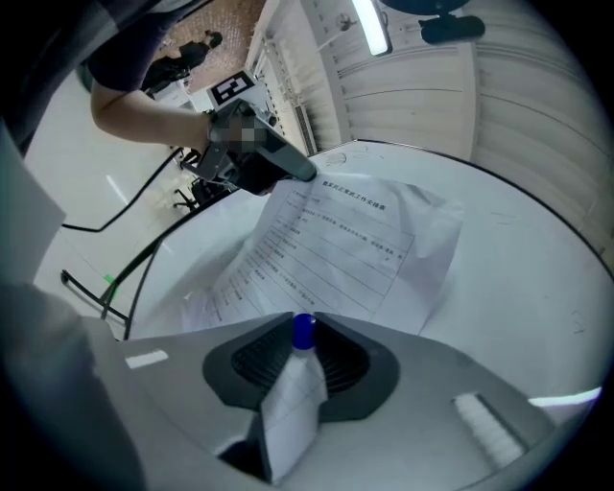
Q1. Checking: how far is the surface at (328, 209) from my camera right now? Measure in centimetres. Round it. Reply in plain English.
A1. Around 17 centimeters.

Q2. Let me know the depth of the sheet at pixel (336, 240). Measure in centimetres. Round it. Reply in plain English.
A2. The depth is 16 centimeters.

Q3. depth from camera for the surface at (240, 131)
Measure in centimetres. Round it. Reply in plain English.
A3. 14 centimeters from the camera.

